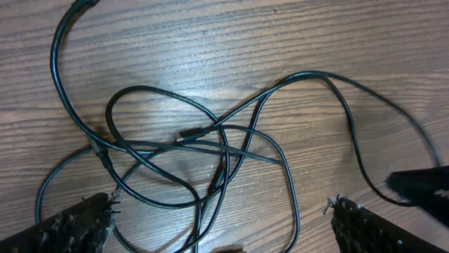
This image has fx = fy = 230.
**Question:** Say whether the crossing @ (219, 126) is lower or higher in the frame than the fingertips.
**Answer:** Higher

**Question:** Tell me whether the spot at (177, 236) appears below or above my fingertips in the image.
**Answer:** Below

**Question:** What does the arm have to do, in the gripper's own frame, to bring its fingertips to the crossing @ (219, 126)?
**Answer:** 0.2 inches to the left; 1.5 inches down; 6.0 inches forward

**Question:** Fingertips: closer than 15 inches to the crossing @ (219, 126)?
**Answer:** Yes

